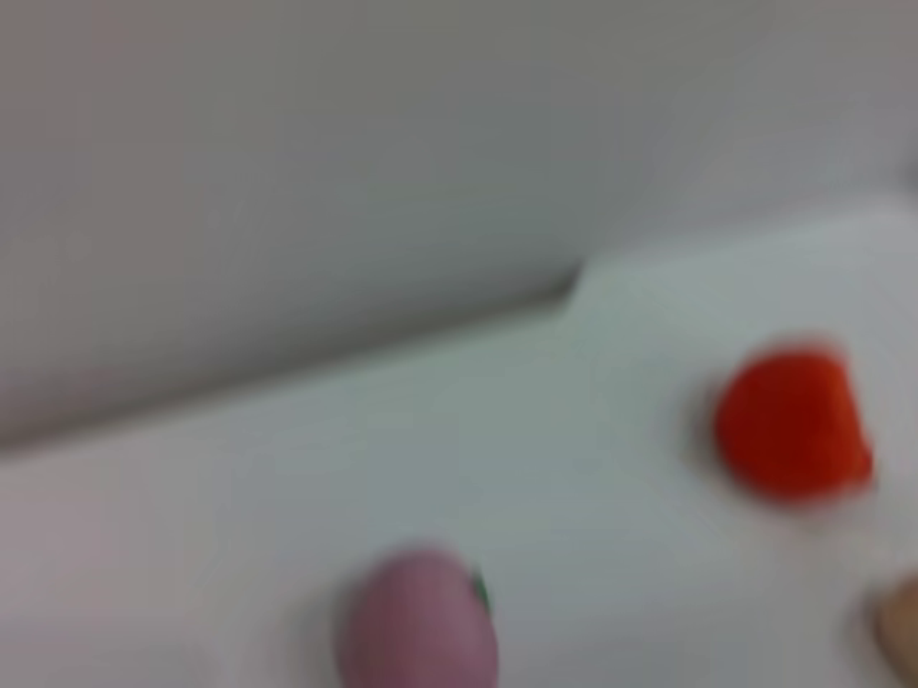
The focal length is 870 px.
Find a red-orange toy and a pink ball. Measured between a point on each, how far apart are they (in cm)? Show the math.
Red-orange toy: at (789, 433), depth: about 44.5 cm
Pink ball: at (419, 629), depth: about 30.2 cm
Gap across the image: about 19.0 cm
Depth gap = 44.5 - 30.2 = 14.3 cm
Straight-line distance = sqrt(gap across the image^2 + depth gap^2) = sqrt(19.0^2 + 14.3^2) = 23.8 cm
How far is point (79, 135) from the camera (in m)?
0.298
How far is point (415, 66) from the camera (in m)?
0.350
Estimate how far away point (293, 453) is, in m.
0.377
